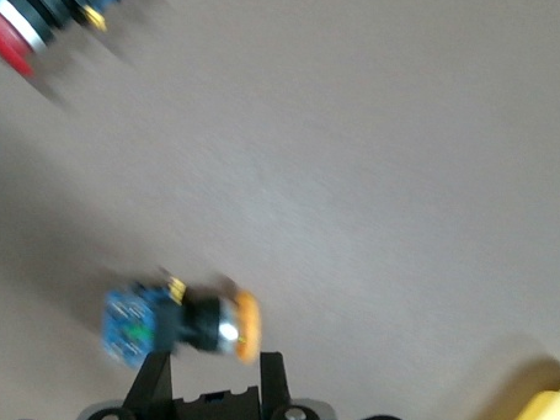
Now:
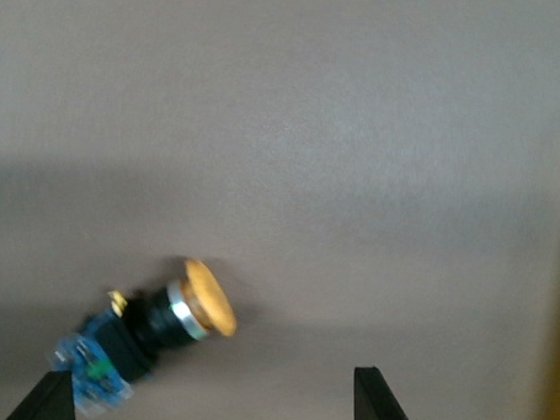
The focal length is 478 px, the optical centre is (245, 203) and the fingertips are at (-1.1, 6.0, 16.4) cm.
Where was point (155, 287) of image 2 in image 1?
[199, 292]
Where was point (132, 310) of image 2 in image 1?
[186, 303]
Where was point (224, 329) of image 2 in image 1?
[247, 359]
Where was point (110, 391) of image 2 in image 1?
[135, 354]
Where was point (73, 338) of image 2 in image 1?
[130, 298]
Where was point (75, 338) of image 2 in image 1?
[133, 299]
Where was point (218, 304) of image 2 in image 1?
[254, 339]
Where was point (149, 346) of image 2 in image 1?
[184, 338]
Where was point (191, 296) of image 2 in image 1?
[240, 322]
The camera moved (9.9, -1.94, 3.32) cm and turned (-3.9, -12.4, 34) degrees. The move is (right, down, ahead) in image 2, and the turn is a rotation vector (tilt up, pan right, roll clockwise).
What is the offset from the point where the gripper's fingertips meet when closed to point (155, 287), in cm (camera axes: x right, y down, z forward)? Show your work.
Same point in image 1: (199, 292)
Lens distortion: small
With the camera's turn undone = (199, 292) rotated by (3.9, 12.4, -34) degrees = (345, 242)
Shift in x = 345 - 155 = 190 px
Pixels from centre = 345 - 245 = 100 px
Depth = (focal length * move right - pixels from centre * move ahead) / shift = (478 * 9.9 - 100 * 3.32) / 190 = (4732.2 - 332) / 190 = 4400.2 / 190 = 23.2 cm
Right of the camera = (x - centre x) * depth / focal length = (155 - 245) * 23.2 / 478 = -4.4 cm
Down from the camera = (y - centre y) * depth / focal length = (287 - 203) * 23.2 / 478 = 4.1 cm
From the fingertips = (right, down, depth) - fingertips = (-4.4, 4.1, 23.2) - (-1.1, 6.0, 16.4) = (-3.3, -1.9, 6.8) cm
Between the fingers? no
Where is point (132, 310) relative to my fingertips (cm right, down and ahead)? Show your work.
Same point in image 1: (186, 303)
Lens distortion: small
With the camera's turn undone = (186, 303) rotated by (3.9, 12.4, -34) degrees = (341, 258)
Shift in x = 341 - 132 = 209 px
Pixels from centre = 341 - 245 = 96 px
Depth = (focal length * move right - pixels from centre * move ahead) / shift = (478 * 9.9 - 96 * 3.32) / 209 = (4732.2 - 318.72) / 209 = 4413.48 / 209 = 21.1 cm
Right of the camera = (x - centre x) * depth / focal length = (132 - 245) * 21.1 / 478 = -5.0 cm
Down from the camera = (y - centre y) * depth / focal length = (310 - 203) * 21.1 / 478 = 4.7 cm
From the fingertips = (right, down, depth) - fingertips = (-5.0, 4.7, 21.1) - (-1.1, 6.0, 16.4) = (-3.9, -1.3, 4.7) cm
Between the fingers? no
